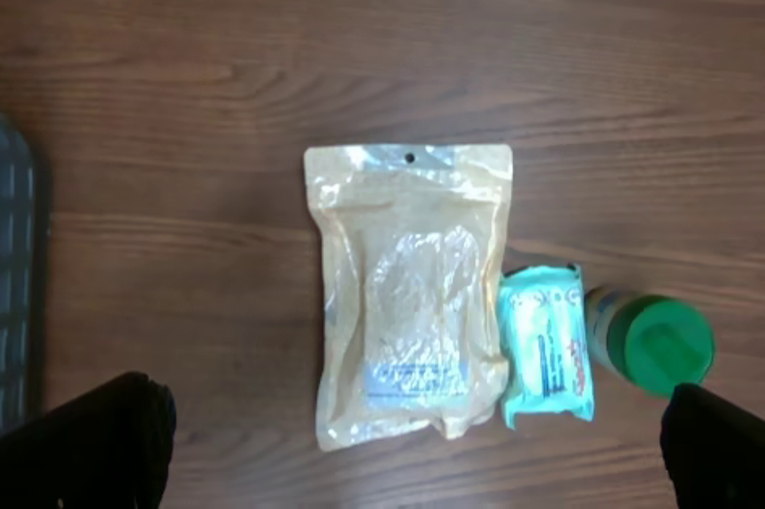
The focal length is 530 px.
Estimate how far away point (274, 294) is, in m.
0.414
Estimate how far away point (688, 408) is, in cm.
8.8
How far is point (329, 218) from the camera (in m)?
0.397
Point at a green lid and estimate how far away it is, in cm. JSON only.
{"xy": [670, 340], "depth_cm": 35.6}
